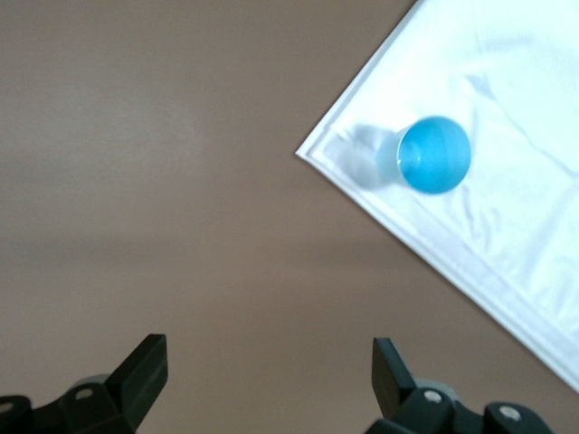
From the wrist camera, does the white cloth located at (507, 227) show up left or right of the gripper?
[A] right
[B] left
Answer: A
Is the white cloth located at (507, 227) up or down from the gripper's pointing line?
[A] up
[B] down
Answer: A
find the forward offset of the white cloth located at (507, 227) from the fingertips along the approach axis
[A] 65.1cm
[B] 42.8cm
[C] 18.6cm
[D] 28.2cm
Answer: D
